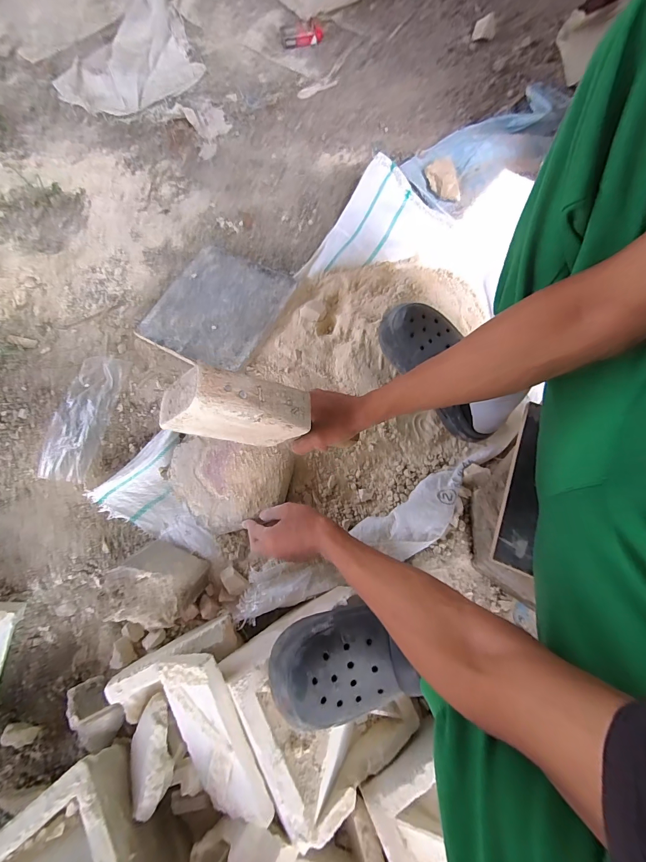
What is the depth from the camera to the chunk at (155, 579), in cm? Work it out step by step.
Opposite edges: (102, 583), (206, 583)
Actual size parallel to the image plane ≈ 15.5 cm
Size in the image = 206 − 102 = 104 px
Focal length ≈ 350 px
Depth = focal length × actual size ÷ size in the image = 350 × 15.5 ÷ 104 = 52.2 cm
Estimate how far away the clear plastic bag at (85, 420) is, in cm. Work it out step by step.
Opposite edges: (105, 356), (57, 481)
Actual size parallel to the image plane ≈ 24.8 cm
Size in the image = √((105 − 57)² + (481 − 356)²) = 134 px
Depth = focal length × actual size ÷ size in the image = 350 × 24.8 ÷ 134 = 64.8 cm
